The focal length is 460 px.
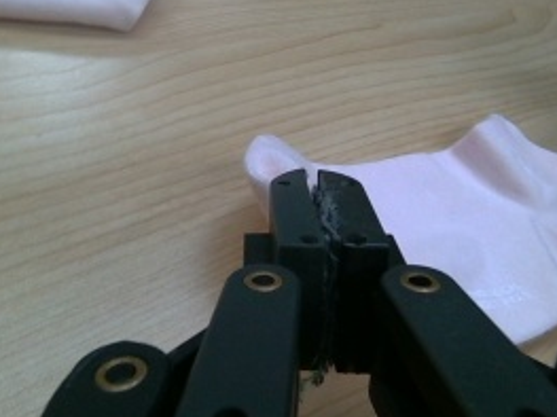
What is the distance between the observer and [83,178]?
5.37 inches

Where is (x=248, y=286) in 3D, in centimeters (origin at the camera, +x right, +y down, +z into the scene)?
(-0.5, 1.2, 7.3)

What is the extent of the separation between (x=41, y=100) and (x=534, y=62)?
276 millimetres

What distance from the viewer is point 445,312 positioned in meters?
0.07

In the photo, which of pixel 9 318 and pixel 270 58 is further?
pixel 270 58

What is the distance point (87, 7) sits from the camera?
17.0cm

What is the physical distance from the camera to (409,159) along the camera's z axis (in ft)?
0.60

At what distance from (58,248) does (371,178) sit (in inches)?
4.27

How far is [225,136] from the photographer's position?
0.542 feet

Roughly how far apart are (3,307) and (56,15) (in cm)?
11.4

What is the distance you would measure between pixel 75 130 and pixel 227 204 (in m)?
0.06

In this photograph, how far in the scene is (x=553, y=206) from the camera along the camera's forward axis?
0.616ft

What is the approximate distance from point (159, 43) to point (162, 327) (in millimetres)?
120

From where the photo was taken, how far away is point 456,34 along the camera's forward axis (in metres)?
0.27

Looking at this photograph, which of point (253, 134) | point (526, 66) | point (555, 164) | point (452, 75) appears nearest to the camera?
point (253, 134)

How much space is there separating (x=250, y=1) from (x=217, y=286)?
0.16 m

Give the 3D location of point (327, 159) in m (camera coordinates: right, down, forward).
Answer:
(0.018, -0.018, 0.174)

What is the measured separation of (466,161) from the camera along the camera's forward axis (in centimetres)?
19.0

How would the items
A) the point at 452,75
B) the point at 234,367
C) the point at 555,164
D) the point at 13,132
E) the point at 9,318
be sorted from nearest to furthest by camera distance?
the point at 234,367, the point at 9,318, the point at 13,132, the point at 555,164, the point at 452,75

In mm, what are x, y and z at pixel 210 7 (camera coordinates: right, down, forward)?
(-32, -94, 212)

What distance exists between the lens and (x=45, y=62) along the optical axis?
6.29 inches

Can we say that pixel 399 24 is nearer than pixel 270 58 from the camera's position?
No

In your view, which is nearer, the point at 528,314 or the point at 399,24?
the point at 528,314
